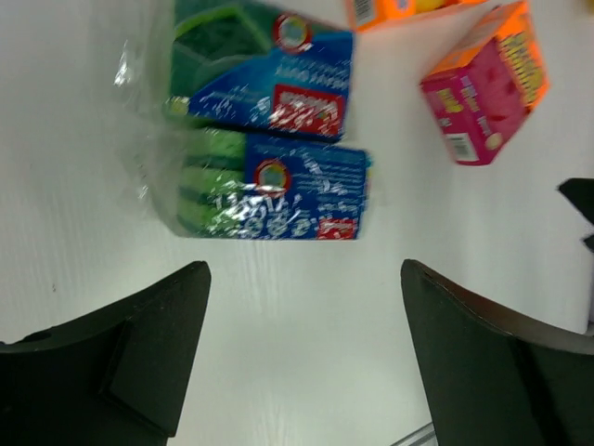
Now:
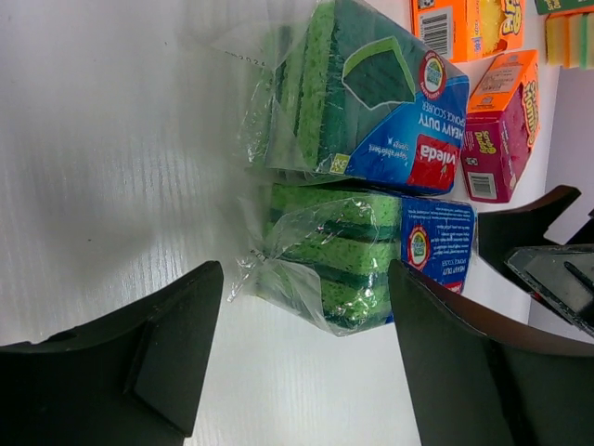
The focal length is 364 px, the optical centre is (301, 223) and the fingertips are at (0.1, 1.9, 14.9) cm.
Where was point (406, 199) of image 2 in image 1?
[253, 136]
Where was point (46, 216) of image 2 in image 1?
out of view
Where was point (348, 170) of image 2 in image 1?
[190, 111]
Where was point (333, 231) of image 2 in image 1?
[181, 160]
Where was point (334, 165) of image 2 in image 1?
[174, 107]
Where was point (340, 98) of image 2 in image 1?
[175, 55]
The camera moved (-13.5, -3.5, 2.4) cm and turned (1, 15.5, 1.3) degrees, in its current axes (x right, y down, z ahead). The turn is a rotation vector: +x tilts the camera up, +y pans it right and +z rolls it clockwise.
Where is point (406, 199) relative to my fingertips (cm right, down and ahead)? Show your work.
Same point in image 1: (253, 136)
Lens distortion: small
With the camera's turn undone = (253, 136) rotated by (-1, -15.5, -1.3) degrees = (145, 139)
Disparity in x = 145 − 406 = -261 px
Pixels from centre = 145 − 301 = -156 px
Depth = (focal length × move right − pixels from centre × move ahead) ÷ disparity = (364 × (-13.5) − (-156) × 2.4) ÷ (-261) = (-4914 − (-374.4)) ÷ (-261) = -4539.6 ÷ (-261) = 17.4 cm
Right of the camera = (x − centre x) × depth ÷ focal length = (406 − 301) × 17.4 ÷ 364 = 5.0 cm
Down from the camera = (y − centre y) × depth ÷ focal length = (199 − 223) × 17.4 ÷ 364 = -1.1 cm
Offset = (right, down, depth) − fingertips = (5.0, -1.1, 17.4) − (0.1, 1.9, 14.9) = (4.9, -3.0, 2.5) cm
Is that point where the fingertips would close? no
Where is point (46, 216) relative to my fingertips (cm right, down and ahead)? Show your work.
Same point in image 1: out of view, so can't triangulate
Estimated depth ≈ 13.2 cm
Right of the camera ≈ -9.4 cm
Down from the camera ≈ -0.2 cm
Offset = (right, down, depth) − fingertips = (-9.4, -0.2, 13.2) − (0.1, 1.9, 14.9) = (-9.5, -2.1, -1.7) cm
Is that point where the fingertips would close? no
